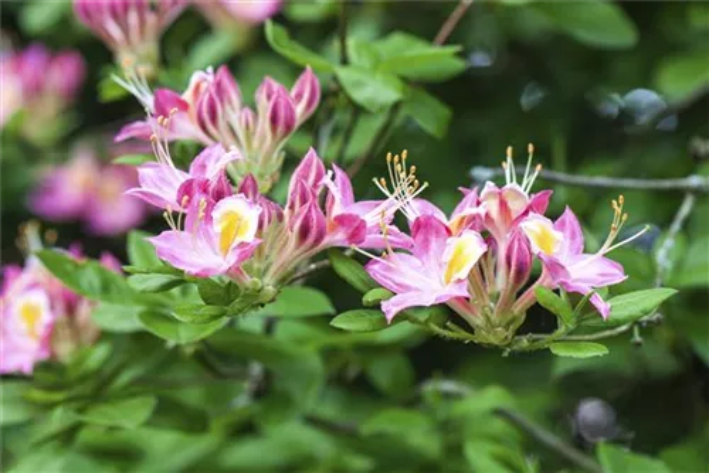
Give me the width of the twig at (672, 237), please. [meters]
0.003 m
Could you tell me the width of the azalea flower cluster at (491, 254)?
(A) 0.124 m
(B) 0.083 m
B
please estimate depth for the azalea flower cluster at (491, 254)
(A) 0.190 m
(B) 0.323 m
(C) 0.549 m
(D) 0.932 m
C
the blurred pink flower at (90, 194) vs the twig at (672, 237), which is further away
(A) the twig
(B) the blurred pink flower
B
